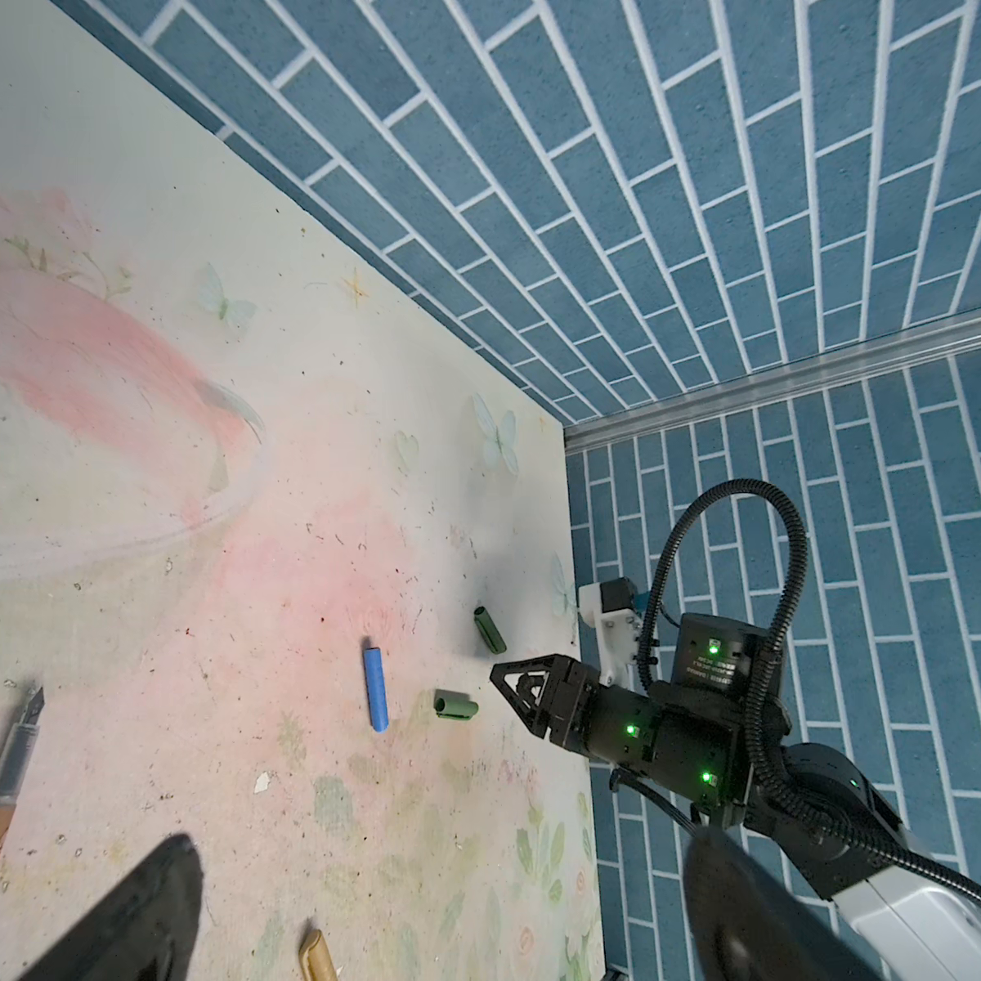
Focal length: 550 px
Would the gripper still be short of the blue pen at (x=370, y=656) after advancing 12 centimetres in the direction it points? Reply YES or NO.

YES.

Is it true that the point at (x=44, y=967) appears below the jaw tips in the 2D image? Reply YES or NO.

YES.

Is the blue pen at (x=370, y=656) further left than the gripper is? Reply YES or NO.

YES.

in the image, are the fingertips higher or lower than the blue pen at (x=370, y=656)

Lower.

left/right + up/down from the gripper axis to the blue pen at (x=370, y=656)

Left 4.8 centimetres, down 17.9 centimetres.

